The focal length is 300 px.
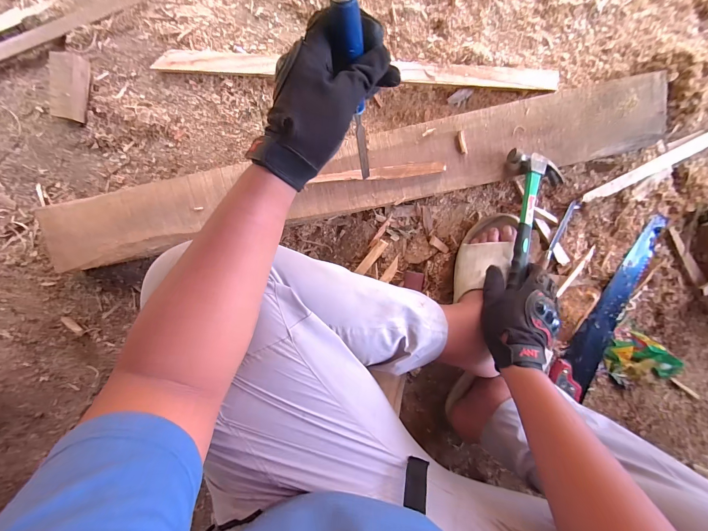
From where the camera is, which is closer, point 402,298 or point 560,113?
point 402,298

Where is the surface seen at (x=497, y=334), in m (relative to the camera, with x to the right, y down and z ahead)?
(0.202, 0.096, 0.421)

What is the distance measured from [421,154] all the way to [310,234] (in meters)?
0.245

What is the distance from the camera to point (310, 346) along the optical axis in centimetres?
34.7

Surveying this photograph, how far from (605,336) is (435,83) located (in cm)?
59.6

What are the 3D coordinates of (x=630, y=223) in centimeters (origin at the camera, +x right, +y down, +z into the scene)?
(52.6, -8.1, 57.1)

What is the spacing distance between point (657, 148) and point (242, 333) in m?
0.760

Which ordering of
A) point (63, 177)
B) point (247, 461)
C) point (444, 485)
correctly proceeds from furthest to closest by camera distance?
point (63, 177) → point (444, 485) → point (247, 461)

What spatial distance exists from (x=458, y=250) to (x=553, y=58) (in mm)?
391

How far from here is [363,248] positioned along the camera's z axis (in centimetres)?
57.2

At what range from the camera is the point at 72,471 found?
0.186 metres

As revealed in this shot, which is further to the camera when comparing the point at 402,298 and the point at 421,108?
the point at 421,108

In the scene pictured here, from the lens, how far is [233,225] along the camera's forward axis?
0.911 ft

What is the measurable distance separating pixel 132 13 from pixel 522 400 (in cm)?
86.8

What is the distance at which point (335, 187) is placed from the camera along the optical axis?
0.514m

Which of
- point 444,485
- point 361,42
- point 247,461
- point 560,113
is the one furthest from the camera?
point 560,113

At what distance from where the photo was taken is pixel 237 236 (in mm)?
280

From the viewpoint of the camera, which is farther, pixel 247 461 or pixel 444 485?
pixel 444 485

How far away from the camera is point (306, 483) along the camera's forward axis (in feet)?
1.065

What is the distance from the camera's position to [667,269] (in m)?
0.580

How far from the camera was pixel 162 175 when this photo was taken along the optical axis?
56.2cm

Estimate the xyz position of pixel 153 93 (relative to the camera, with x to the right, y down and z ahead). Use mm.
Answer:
(-361, -308, 539)

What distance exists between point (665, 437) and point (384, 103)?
90.1cm
